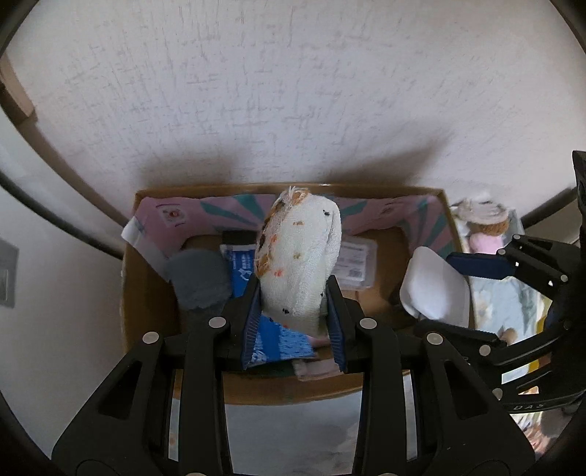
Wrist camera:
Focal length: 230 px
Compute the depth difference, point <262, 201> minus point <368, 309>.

-56 mm

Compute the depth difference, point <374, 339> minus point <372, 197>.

-163 mm

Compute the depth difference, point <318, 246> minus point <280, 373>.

-77 mm

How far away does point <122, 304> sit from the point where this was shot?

149 mm

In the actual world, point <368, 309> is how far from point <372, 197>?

147 mm

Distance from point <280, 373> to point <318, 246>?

151 mm

